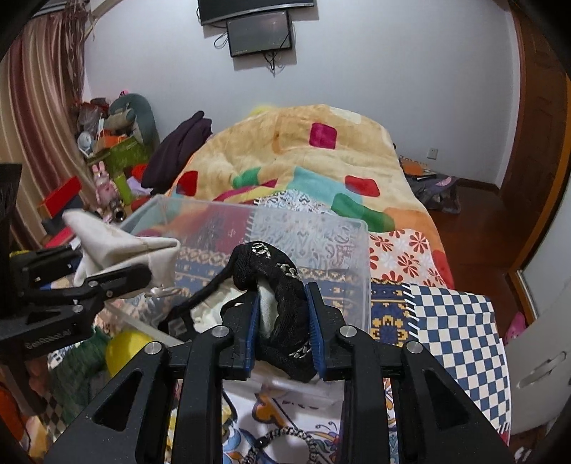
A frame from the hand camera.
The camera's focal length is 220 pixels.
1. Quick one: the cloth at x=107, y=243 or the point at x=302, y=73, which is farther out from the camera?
The point at x=302, y=73 is deeper.
